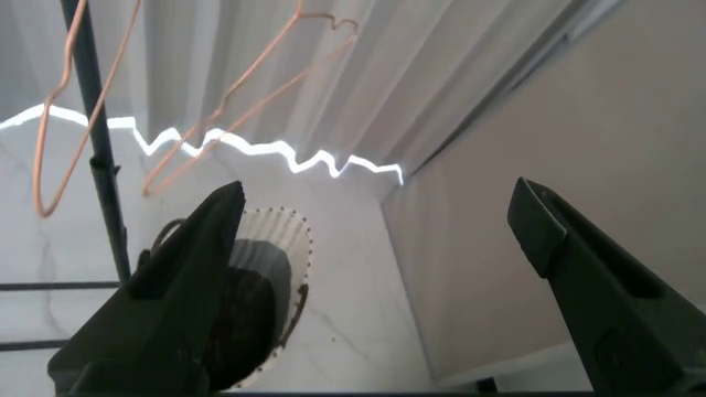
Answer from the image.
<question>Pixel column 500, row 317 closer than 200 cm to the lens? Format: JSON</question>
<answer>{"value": true}</answer>
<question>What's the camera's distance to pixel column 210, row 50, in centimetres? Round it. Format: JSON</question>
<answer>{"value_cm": 106}</answer>
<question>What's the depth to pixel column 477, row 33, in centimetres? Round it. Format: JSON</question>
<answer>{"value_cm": 121}</answer>
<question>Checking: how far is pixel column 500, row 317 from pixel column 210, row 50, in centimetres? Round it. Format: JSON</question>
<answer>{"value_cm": 123}</answer>
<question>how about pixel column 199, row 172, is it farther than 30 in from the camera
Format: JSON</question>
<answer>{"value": true}</answer>
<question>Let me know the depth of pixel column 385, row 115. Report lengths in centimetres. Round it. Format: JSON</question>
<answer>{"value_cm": 149}</answer>
